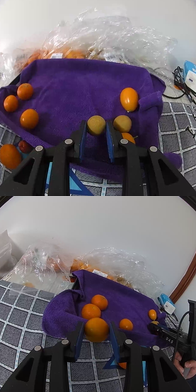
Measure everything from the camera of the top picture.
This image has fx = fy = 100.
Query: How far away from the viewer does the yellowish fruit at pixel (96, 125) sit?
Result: 10.9 cm, roughly.
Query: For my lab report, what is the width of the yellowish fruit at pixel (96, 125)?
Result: Just about 2.2 cm.
